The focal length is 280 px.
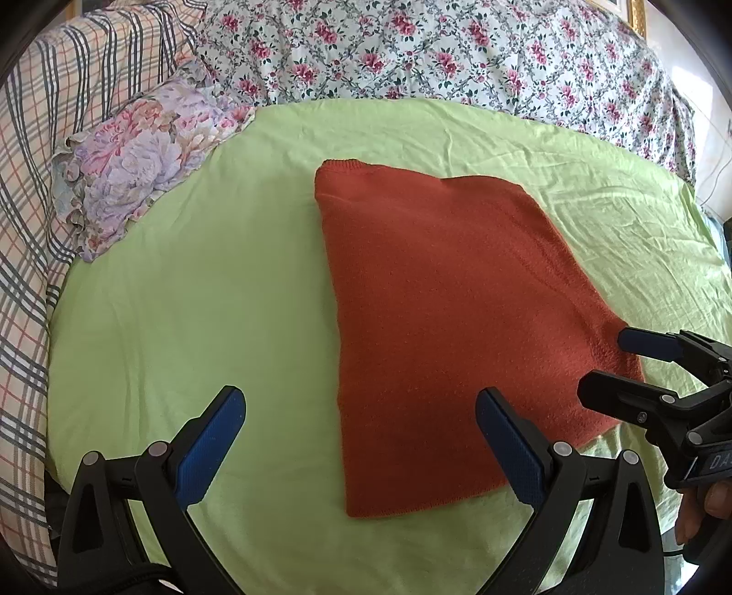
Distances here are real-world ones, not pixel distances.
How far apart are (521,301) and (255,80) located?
25.69 inches

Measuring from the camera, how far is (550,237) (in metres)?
0.216

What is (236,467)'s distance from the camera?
152 millimetres

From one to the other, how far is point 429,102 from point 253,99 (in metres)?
0.385

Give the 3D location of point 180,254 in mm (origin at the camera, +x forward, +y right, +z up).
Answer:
(283, -214, 64)

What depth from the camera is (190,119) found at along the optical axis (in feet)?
1.263

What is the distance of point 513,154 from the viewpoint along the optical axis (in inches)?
14.93

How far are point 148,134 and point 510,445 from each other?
24.41 inches

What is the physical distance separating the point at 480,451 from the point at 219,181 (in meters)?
0.476

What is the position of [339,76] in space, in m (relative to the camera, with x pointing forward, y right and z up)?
(0.423, -0.042, 0.462)

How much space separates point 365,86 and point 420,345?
1.783 ft

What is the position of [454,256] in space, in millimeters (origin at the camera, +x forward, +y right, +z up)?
(205, 72, 39)

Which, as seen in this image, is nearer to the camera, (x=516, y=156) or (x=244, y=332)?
(x=244, y=332)

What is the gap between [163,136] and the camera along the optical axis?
13.96 inches

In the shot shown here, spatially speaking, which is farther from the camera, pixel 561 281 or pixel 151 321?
pixel 151 321

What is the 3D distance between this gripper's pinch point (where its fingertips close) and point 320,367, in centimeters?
7.1

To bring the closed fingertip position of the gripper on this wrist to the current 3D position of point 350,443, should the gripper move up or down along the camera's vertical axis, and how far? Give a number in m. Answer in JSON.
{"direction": "down", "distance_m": 0.042}

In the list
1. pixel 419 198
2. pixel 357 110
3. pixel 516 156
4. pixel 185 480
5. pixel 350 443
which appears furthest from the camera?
pixel 357 110

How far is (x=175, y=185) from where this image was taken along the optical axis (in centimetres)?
39.5

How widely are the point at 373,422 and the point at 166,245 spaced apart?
333 mm

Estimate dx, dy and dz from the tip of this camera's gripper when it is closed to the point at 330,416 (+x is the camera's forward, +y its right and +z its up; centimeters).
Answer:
(4.3, -1.9, -3.6)

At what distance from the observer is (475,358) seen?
157mm

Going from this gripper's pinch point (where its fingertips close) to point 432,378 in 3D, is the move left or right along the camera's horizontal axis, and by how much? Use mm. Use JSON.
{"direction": "right", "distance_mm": 41}

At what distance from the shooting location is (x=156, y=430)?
16.1 cm

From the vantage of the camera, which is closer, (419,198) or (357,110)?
(419,198)

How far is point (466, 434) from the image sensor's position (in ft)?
0.453

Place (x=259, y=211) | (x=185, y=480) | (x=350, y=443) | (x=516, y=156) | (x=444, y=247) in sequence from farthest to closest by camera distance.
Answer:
(x=516, y=156)
(x=259, y=211)
(x=444, y=247)
(x=350, y=443)
(x=185, y=480)
